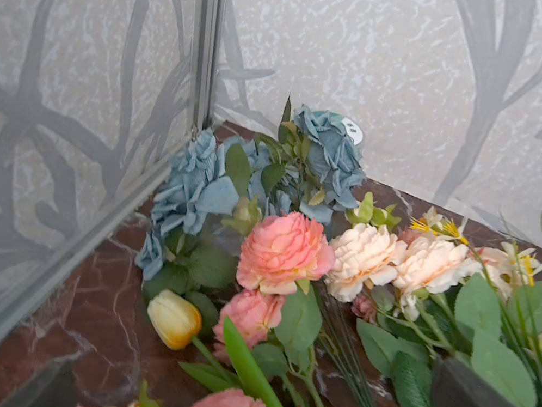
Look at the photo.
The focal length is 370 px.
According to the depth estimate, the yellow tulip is 11 inches from the camera.
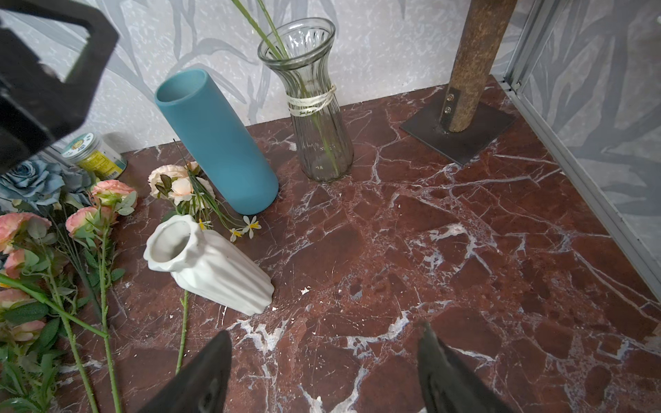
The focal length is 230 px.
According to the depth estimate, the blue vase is 11 inches from the camera.
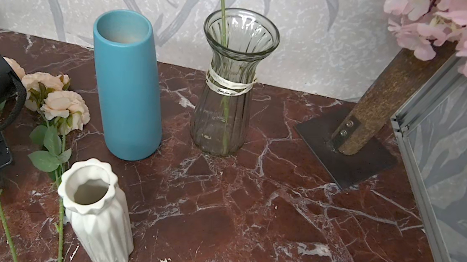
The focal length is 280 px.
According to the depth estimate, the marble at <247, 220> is 18 inches from the camera.
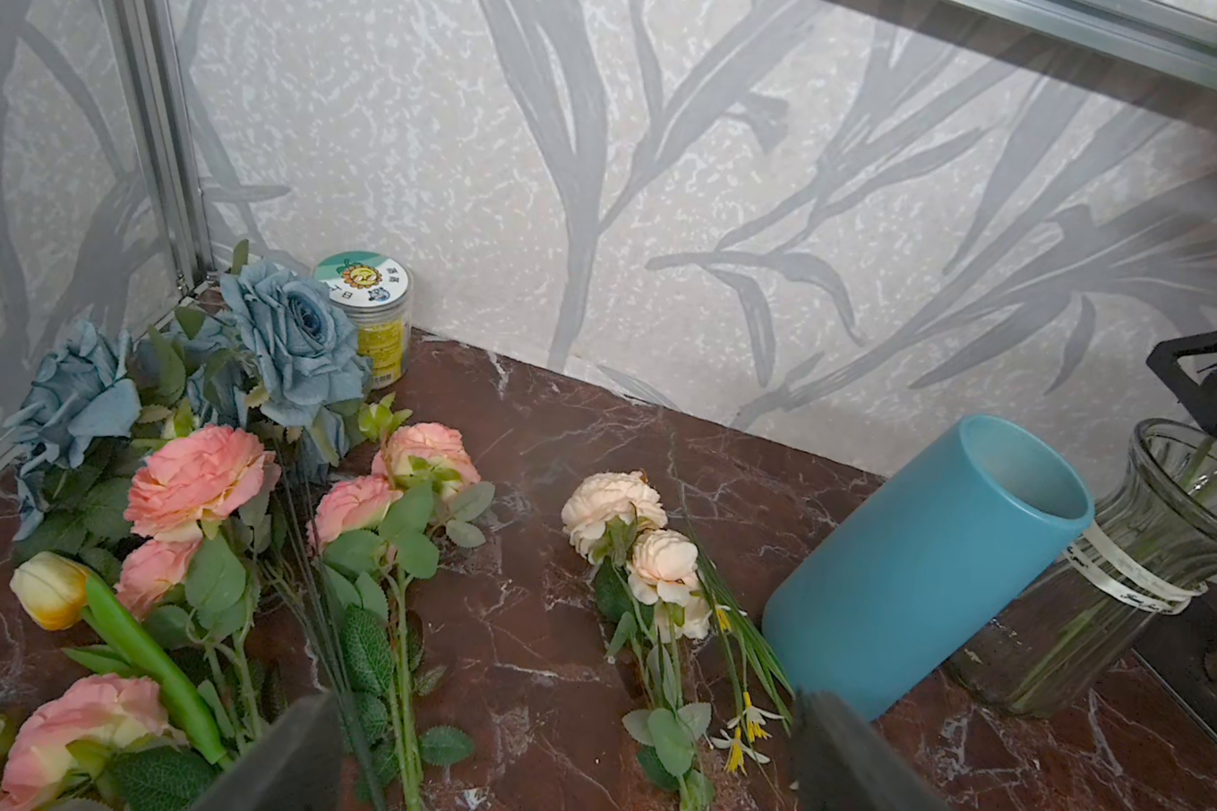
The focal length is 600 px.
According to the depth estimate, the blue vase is 13 inches from the camera.
